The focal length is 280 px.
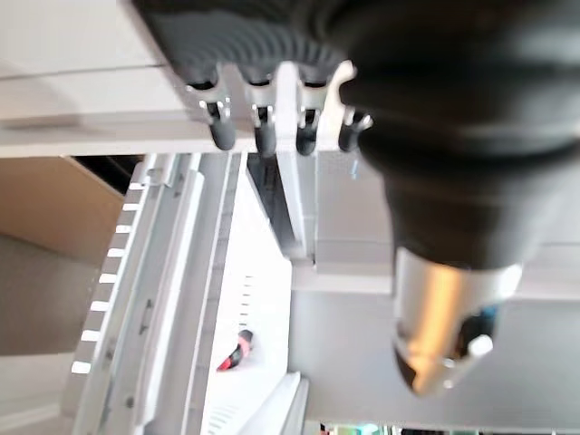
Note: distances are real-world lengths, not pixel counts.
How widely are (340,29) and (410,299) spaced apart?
0.079m

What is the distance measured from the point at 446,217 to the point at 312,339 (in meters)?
0.827

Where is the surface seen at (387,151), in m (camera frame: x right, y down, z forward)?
(0.022, -0.019, 0.067)

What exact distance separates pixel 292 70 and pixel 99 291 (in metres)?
0.285

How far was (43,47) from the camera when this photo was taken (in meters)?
0.189

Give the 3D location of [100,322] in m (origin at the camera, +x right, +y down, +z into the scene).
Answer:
(-0.190, 0.088, 0.280)

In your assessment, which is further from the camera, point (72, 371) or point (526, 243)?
point (72, 371)

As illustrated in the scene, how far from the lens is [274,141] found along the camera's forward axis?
0.184m

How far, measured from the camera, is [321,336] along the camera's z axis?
32.55 inches

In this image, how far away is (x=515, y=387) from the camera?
706 mm

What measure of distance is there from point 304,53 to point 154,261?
0.261 m

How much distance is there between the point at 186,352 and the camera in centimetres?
23.9

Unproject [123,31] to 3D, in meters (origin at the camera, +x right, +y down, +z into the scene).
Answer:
(-0.106, -0.126, 0.178)

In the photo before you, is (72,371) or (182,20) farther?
(72,371)

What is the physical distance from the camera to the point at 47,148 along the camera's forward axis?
0.247 metres

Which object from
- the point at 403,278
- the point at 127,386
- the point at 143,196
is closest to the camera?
the point at 403,278

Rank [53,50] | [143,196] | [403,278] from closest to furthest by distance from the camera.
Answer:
[403,278]
[53,50]
[143,196]

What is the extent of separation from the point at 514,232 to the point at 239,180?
0.278 m

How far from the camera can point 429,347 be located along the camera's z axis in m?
0.101

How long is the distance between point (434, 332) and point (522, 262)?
1.46 inches

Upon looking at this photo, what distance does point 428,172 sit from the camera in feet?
0.202

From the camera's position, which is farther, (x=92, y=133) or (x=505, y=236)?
(x=92, y=133)

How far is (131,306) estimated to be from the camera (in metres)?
0.268
